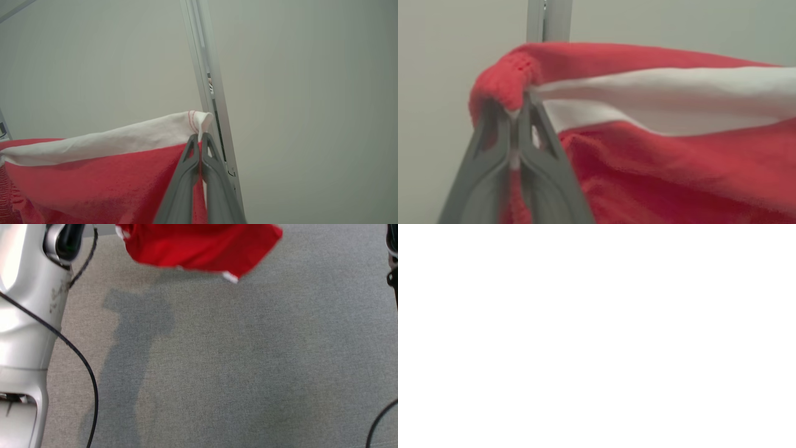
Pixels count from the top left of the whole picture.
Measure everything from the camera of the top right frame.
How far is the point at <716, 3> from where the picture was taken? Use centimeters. ~70.3 centimeters
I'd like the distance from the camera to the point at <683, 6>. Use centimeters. ~66.1 centimeters
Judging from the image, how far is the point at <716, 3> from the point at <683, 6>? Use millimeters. ~81 millimeters
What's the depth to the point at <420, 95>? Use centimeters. ~43.5 centimeters
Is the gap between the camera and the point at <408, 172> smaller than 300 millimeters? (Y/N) N
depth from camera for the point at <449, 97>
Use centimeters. ~46.2 centimeters
